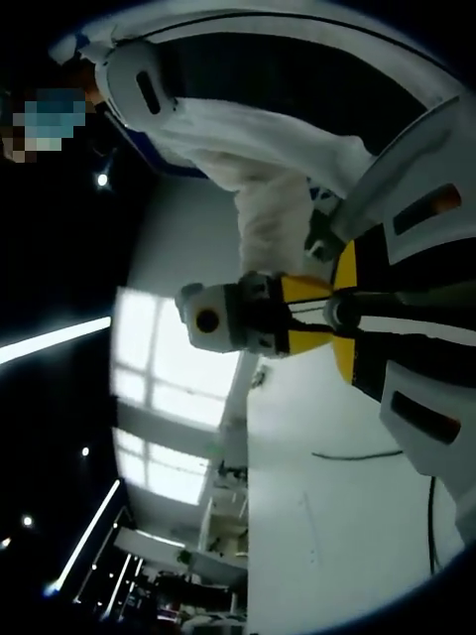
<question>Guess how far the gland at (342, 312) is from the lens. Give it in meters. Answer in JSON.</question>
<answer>{"result_m": 0.11}</answer>
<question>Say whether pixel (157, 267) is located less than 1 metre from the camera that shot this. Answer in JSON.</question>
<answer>{"result": false}</answer>
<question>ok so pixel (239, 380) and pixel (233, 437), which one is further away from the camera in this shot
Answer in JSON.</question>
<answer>{"result": "pixel (239, 380)"}</answer>
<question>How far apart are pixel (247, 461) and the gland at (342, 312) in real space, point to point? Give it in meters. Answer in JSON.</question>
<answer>{"result_m": 1.63}</answer>
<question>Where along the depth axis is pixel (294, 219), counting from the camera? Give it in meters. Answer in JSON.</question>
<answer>{"result_m": 0.33}</answer>
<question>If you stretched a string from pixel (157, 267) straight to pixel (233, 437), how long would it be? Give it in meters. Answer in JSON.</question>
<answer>{"result_m": 2.11}</answer>
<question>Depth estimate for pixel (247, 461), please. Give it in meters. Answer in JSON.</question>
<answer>{"result_m": 1.30}</answer>
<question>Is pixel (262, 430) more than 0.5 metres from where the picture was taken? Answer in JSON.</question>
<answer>{"result": true}</answer>
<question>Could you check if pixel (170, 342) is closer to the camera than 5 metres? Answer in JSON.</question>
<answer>{"result": true}</answer>
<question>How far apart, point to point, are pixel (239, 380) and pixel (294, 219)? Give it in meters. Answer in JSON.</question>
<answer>{"result_m": 2.51}</answer>
